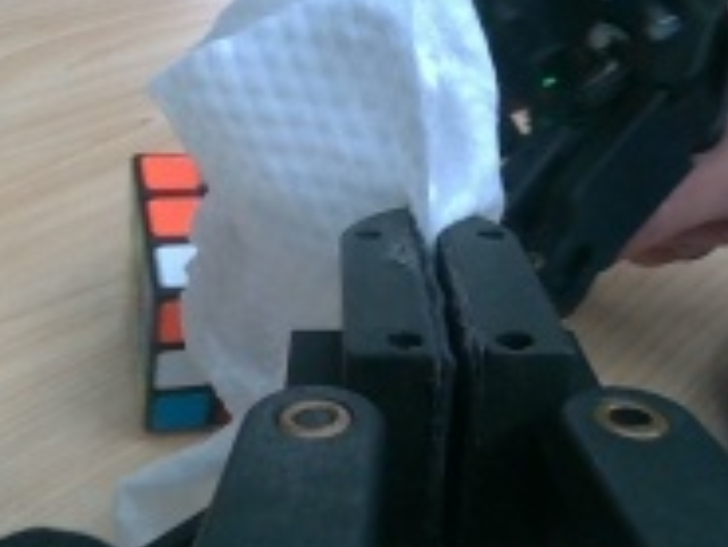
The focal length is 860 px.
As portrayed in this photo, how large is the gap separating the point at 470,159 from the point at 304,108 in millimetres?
20

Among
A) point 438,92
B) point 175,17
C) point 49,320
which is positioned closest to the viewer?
point 438,92

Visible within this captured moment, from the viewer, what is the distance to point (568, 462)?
0.228ft

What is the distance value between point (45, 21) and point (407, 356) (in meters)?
0.361

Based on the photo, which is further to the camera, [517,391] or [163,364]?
[163,364]

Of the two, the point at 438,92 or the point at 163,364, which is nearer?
the point at 438,92

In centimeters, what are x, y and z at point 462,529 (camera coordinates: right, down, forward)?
(0.9, 2.4, 8.2)

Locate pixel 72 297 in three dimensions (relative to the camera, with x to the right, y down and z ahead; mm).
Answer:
(-94, 8, 273)

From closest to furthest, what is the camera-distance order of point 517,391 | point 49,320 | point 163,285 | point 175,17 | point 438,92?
1. point 517,391
2. point 438,92
3. point 163,285
4. point 49,320
5. point 175,17

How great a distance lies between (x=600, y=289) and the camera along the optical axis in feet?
1.093

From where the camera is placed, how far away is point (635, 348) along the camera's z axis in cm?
31.3

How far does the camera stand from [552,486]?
78mm

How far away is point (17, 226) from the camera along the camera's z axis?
290 millimetres

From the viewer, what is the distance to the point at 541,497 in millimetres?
80

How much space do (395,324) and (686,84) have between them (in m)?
0.144

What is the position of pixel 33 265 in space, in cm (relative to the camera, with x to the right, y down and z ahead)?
(-10.9, -0.3, 27.9)

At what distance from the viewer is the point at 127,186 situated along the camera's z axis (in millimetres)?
316

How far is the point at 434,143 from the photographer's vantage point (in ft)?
0.319

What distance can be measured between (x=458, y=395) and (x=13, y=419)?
0.191 meters

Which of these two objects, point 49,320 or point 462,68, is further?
point 49,320

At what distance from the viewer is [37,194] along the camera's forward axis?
302 millimetres

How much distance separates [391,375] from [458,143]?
0.035m
